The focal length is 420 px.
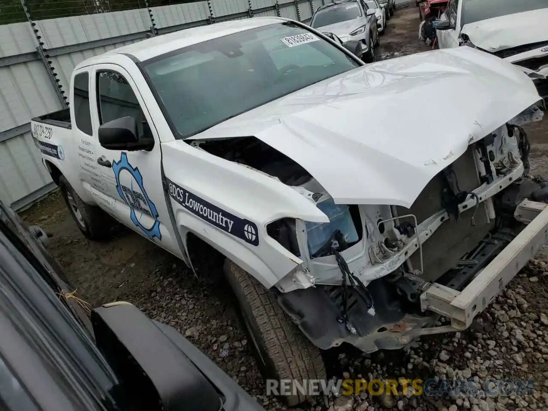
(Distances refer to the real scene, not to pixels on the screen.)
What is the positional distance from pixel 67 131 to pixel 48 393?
11.4 feet

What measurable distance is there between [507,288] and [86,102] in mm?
3387

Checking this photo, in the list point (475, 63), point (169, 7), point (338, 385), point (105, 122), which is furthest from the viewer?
point (169, 7)

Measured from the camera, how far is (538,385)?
203 cm

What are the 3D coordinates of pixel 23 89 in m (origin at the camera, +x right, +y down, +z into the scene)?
(-3.73, -1.73, 6.33)

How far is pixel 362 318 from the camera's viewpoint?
6.49ft

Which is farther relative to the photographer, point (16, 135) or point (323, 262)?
point (16, 135)

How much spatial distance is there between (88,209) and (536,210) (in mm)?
3877

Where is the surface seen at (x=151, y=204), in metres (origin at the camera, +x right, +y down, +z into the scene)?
(-0.80, -0.01, 2.76)

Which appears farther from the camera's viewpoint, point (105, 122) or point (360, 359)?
point (105, 122)

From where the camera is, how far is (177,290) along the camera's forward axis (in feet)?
11.5

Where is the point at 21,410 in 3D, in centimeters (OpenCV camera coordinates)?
(-47, 38, 80)

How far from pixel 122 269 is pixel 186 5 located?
8.99 meters

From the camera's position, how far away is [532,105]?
8.65 feet

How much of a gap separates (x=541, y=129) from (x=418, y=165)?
3901mm

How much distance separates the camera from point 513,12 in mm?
5414

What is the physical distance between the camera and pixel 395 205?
198cm

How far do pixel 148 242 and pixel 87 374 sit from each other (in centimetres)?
347

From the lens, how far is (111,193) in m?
3.36

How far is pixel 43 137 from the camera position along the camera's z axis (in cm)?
435

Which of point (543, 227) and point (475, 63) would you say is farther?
point (475, 63)

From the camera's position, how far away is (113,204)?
3.43 metres

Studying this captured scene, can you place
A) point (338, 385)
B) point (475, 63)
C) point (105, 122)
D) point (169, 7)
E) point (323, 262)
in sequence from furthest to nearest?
point (169, 7) > point (105, 122) > point (475, 63) > point (338, 385) > point (323, 262)
